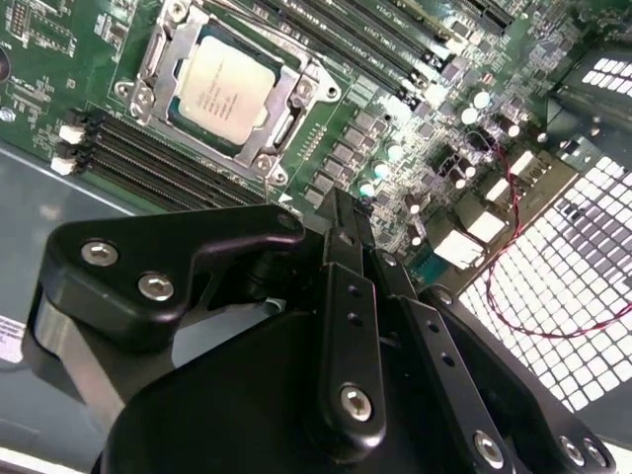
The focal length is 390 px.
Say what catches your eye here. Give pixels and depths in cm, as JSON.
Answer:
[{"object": "cpu cover", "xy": [285, 99], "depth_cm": 19.5}]

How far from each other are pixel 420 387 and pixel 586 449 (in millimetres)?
36

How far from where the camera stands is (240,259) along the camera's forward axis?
0.10 meters

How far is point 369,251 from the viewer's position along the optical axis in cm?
12.9

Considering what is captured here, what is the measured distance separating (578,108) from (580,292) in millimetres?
96

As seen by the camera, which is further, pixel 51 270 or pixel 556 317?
pixel 556 317

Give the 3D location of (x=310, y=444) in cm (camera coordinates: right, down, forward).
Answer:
(-0.1, 3.3, 6.1)

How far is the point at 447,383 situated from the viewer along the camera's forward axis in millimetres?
76

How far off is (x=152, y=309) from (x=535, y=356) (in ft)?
0.51

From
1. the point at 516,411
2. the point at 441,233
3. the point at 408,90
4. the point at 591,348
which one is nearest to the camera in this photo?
the point at 516,411

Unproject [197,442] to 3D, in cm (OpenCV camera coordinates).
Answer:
(-1.6, 2.9, 5.4)

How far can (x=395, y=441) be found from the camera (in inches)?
2.64

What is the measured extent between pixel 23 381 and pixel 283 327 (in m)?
0.12

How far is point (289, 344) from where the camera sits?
0.08 metres

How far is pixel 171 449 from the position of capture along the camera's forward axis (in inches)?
2.02

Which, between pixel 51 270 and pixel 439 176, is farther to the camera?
pixel 439 176

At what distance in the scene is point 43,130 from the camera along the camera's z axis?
217mm

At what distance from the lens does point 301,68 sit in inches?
7.66
